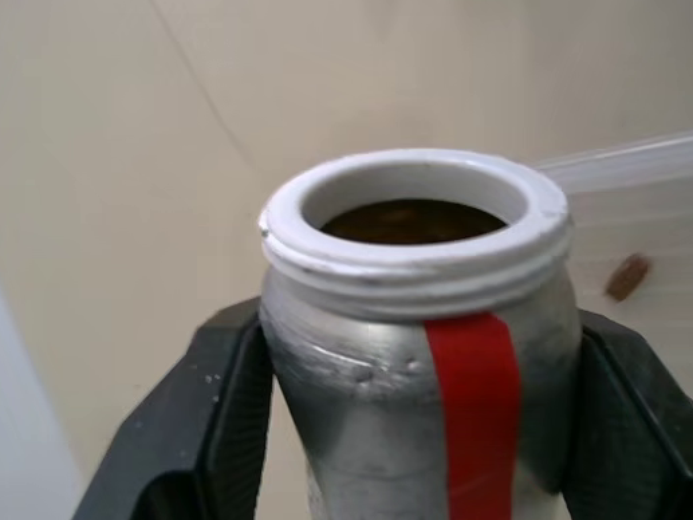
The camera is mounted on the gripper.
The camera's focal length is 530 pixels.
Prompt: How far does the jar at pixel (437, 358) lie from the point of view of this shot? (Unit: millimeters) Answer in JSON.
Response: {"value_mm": 61}

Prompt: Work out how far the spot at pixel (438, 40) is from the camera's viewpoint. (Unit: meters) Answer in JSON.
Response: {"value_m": 0.256}

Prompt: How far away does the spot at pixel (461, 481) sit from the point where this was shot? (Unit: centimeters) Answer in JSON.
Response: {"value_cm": 6.8}

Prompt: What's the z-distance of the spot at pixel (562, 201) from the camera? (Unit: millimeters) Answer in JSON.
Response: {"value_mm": 71}

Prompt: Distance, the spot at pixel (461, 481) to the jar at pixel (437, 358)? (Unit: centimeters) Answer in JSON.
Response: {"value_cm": 2.0}

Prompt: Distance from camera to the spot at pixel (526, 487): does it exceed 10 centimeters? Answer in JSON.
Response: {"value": false}

